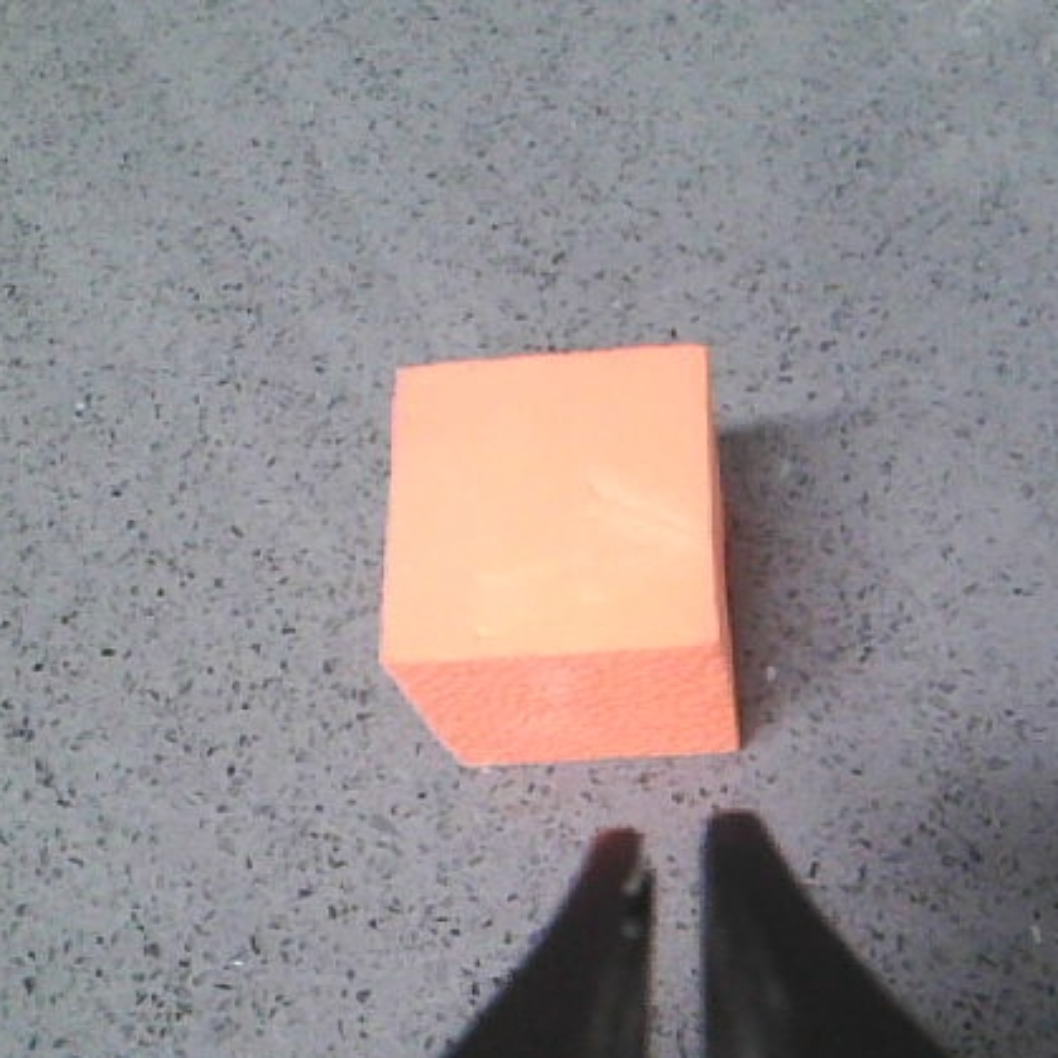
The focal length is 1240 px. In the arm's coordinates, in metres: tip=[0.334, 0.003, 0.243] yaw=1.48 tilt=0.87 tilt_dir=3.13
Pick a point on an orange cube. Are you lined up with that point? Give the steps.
Orange cube: at (554, 582)
Spot straight below the gripper: (703, 918)
Gap right in the picture: about -0.031 m
Gap up in the picture: about 0.076 m
Picture right, in the arm's axes = (cos(yaw), sin(yaw)) = (cos(1.48), sin(1.48)) = (0.091, 0.996)
Picture up, in the arm's axes = (-sin(yaw), cos(yaw)) = (-0.996, 0.091)
Move = gap right * picture right + gap up * picture up = -0.031 * (0.091, 0.996) + 0.076 * (-0.996, 0.091) = (-0.079, -0.024) m
Goal = tip + move = (0.334, 0.003) + (-0.079, -0.024) = (0.255, -0.021) m
Length of the move = sqrt((-0.079)^2 + (-0.024)^2) = 0.083 m
Lined up (within 0.02 m)? 0.083 >= 0.02, so no
